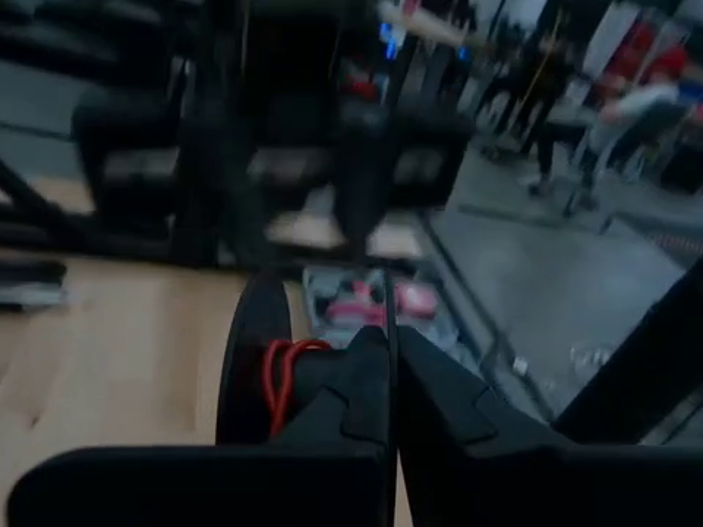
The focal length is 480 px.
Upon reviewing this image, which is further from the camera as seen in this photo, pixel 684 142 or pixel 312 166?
pixel 684 142

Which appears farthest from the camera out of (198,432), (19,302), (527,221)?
(527,221)

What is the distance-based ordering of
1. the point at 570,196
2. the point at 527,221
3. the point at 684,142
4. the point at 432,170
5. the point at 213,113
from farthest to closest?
the point at 684,142
the point at 570,196
the point at 527,221
the point at 432,170
the point at 213,113

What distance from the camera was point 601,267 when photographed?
9.830 ft

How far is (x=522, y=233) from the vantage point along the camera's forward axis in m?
3.074

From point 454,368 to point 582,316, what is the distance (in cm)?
262.1

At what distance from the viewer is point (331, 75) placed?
9.30 inches

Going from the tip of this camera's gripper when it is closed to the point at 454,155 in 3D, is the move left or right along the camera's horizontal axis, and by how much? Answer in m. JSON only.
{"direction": "right", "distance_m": 0.048}

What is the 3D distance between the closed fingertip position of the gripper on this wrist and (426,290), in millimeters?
610

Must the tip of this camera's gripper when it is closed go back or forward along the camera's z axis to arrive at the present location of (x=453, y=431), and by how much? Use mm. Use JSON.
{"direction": "back", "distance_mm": 47}

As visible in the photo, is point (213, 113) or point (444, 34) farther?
point (444, 34)

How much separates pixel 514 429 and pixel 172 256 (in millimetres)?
612

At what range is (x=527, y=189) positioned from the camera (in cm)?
374.8

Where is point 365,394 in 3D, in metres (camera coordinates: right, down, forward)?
(0.002, 0.020, 0.071)

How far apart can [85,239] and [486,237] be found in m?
2.557

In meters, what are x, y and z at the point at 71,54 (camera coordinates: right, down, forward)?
(-0.488, -0.363, 0.813)

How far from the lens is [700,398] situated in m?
2.035

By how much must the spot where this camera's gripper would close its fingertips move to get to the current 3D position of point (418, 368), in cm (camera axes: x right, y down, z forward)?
(0.3, -0.1, -2.8)

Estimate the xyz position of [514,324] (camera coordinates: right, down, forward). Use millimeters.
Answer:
(752, 281, 2198)

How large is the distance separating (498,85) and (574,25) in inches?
27.39

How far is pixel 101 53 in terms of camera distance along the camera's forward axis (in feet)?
2.722

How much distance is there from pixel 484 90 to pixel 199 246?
4.063m

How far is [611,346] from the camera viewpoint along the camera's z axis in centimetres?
227.9

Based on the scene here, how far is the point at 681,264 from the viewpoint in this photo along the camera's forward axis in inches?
134.71

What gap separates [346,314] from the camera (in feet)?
2.014

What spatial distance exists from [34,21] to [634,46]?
182.99 inches
